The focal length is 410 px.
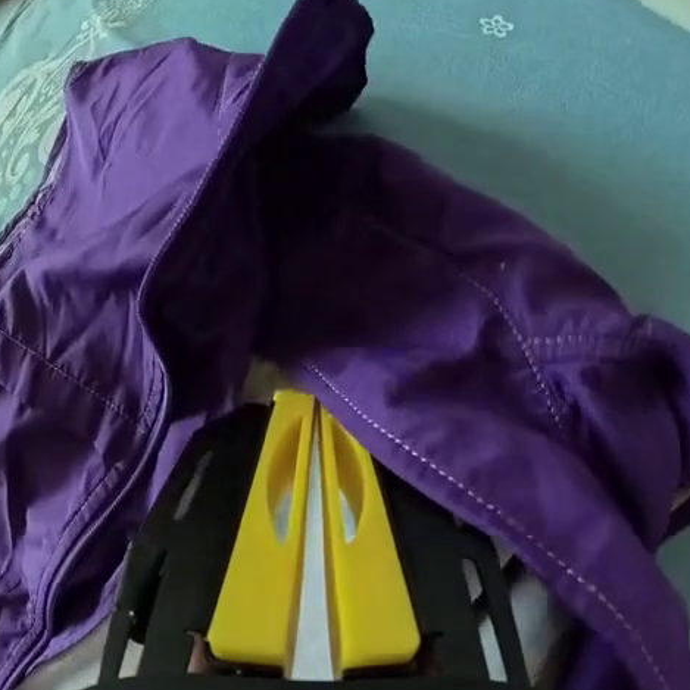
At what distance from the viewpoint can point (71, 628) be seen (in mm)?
153

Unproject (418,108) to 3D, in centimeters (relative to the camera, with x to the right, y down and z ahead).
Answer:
(4.1, -13.1, 21.0)

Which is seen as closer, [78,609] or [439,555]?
[439,555]

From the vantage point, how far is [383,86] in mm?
217

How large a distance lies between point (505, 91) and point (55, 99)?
364mm

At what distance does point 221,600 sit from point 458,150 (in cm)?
21.6

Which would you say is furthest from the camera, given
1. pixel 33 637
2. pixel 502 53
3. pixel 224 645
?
pixel 502 53

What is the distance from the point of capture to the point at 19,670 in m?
0.148

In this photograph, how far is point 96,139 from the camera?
0.719 ft

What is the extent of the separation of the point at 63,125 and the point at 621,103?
39.3 centimetres

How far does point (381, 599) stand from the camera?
0.202 ft

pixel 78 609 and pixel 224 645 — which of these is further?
pixel 78 609

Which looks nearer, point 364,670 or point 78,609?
point 364,670

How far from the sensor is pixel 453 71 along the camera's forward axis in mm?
212

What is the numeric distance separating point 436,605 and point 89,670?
0.713 ft

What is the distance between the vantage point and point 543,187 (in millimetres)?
188

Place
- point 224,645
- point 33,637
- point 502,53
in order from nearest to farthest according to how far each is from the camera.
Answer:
1. point 224,645
2. point 33,637
3. point 502,53

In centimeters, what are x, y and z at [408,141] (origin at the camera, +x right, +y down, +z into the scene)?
(3.4, -10.7, 20.5)

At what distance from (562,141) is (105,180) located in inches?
10.18

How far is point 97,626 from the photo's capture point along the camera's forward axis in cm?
15.0

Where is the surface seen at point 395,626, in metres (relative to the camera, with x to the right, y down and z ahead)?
(0.009, 0.045, 0.057)

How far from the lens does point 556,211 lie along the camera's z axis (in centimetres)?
18.4

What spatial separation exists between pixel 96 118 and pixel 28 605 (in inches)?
11.97
